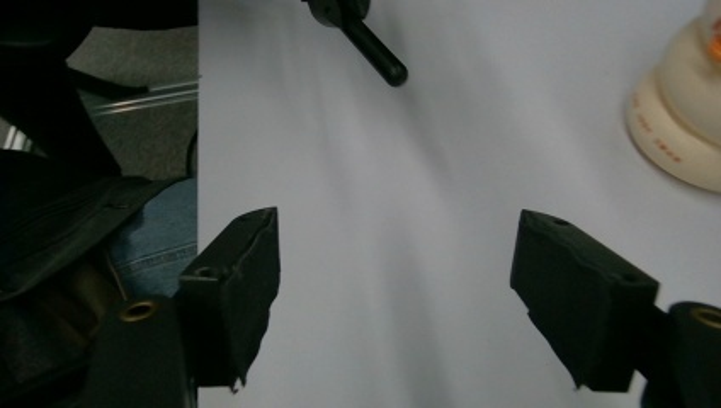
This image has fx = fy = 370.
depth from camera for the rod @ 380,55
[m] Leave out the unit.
0.176
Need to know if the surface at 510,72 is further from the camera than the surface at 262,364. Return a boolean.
True
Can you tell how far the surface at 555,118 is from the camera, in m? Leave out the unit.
0.252
